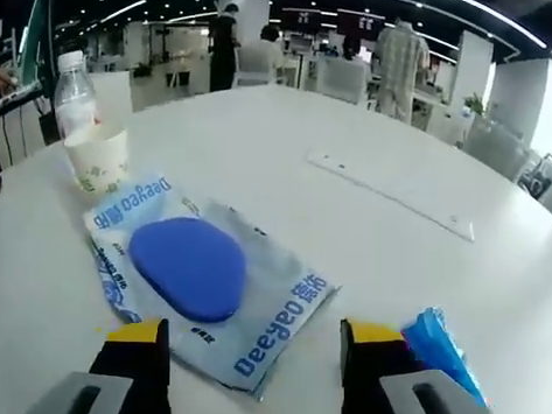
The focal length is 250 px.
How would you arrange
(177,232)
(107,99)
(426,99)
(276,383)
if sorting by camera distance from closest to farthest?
(276,383) < (177,232) < (107,99) < (426,99)

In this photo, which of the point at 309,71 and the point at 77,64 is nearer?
the point at 77,64

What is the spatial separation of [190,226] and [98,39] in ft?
18.676

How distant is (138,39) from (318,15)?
380.5 cm

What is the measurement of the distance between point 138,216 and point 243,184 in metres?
0.133

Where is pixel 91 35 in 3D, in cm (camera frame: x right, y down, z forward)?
(-354.8, -353.1, 296.5)

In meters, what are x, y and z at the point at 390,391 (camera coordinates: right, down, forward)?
(0.036, 0.054, 0.053)

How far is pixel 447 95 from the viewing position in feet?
11.497

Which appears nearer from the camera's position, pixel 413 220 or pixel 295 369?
pixel 295 369

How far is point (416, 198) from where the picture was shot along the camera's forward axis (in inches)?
13.10

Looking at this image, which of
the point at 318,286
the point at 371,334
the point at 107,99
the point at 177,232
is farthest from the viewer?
the point at 107,99

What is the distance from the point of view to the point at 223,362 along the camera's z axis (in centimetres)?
12.2

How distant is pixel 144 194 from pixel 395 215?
0.291 m

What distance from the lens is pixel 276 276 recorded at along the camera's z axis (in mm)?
177

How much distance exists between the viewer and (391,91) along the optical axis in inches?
80.96

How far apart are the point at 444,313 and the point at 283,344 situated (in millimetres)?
164

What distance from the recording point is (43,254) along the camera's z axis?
0.524ft

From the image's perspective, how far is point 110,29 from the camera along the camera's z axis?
3203mm

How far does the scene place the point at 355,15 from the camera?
2203 millimetres

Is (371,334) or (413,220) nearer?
(371,334)

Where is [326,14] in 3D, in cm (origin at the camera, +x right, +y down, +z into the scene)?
(71.3, -249.6, 244.2)

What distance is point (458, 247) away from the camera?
0.254m

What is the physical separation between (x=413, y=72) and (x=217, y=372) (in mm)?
2585
